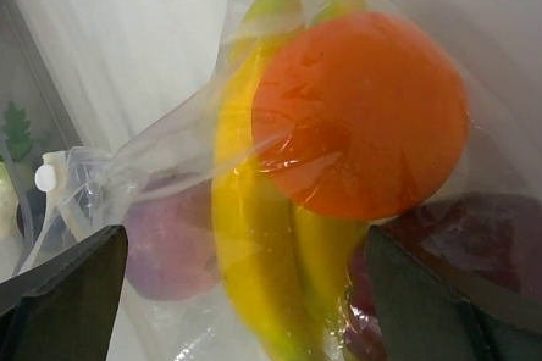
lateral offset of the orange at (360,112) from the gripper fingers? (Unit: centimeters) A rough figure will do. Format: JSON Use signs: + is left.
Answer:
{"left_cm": -4}
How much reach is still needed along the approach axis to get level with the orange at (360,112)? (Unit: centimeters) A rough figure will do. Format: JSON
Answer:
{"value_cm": 4}
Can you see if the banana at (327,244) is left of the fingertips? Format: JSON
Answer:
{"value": false}
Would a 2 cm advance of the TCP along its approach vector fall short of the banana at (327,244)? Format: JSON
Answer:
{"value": false}
